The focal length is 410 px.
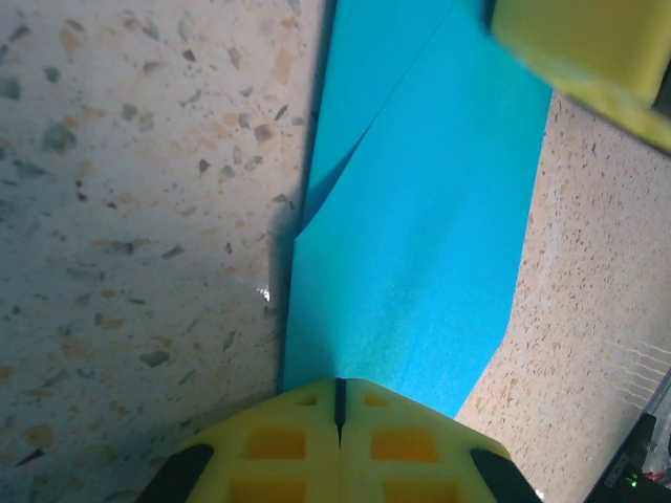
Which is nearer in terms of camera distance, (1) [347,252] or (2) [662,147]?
(1) [347,252]

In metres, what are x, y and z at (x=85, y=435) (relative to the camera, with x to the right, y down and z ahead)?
(-0.038, 0.028, 0.061)

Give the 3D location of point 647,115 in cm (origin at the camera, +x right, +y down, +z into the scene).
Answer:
(6.4, -2.8, 8.2)

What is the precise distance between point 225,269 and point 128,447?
0.108 feet

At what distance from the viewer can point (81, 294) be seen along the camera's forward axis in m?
0.056

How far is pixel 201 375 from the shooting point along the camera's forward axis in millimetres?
72

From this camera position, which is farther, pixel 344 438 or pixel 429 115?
pixel 429 115

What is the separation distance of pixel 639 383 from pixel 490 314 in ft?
1.070

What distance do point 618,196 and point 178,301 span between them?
0.210 metres

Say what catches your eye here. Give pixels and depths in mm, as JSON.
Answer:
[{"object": "paper", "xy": [419, 210], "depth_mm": 96}]

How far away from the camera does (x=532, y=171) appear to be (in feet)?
0.424

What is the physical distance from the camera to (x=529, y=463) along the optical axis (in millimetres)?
209

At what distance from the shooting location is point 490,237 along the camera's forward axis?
122mm

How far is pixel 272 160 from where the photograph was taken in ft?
0.231

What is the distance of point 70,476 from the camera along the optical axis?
61 mm

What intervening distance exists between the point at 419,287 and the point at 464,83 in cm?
5.1

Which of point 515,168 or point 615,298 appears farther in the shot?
point 615,298

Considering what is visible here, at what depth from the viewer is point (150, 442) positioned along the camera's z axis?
0.225 feet
